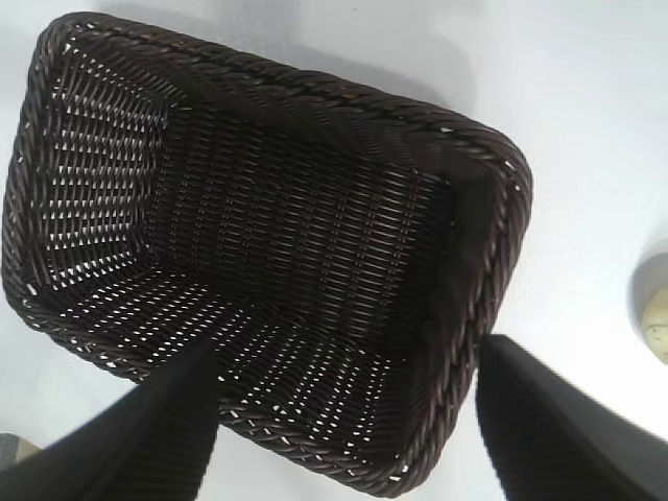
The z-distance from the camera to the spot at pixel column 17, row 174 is 13 inches.
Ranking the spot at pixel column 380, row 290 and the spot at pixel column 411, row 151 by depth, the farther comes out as the spot at pixel column 380, row 290.
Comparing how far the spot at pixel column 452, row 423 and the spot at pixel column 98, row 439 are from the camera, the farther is the spot at pixel column 452, row 423.
